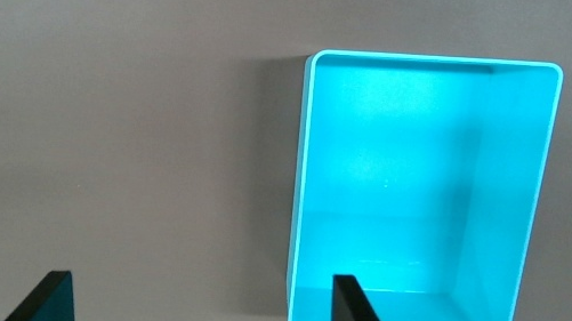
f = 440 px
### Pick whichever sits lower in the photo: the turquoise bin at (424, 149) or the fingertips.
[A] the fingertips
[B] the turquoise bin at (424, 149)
A

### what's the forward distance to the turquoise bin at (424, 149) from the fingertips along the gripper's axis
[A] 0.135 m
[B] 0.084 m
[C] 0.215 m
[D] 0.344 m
D

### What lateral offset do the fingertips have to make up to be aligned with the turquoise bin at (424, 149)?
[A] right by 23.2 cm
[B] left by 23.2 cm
A

